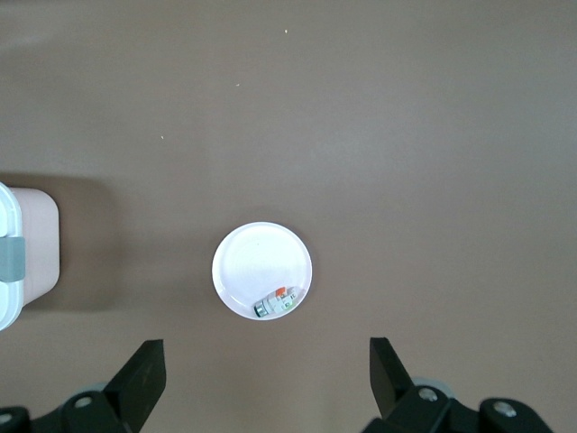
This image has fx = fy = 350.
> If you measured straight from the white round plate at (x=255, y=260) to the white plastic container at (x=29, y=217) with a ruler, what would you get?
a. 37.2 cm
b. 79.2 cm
a
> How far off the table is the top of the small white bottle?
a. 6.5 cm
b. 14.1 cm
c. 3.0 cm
c
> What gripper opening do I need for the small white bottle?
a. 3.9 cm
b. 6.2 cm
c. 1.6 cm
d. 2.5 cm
a
